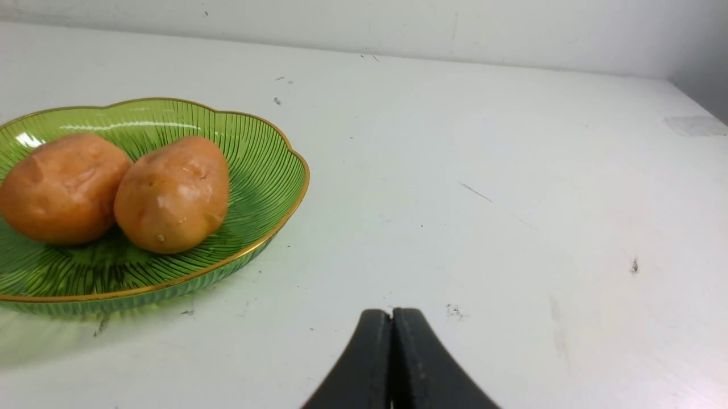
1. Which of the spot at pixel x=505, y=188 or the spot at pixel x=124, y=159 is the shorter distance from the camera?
Going with the spot at pixel x=124, y=159.
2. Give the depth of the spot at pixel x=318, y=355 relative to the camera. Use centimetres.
The spot at pixel x=318, y=355 sits about 28.6 centimetres away.
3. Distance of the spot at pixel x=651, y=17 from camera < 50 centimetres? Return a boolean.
false
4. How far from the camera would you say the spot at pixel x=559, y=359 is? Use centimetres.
That's 30.4 centimetres.
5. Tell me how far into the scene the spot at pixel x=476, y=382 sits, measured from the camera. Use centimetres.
The spot at pixel x=476, y=382 sits about 28.4 centimetres away.
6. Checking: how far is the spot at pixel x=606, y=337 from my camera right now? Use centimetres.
About 32.3 centimetres from the camera.
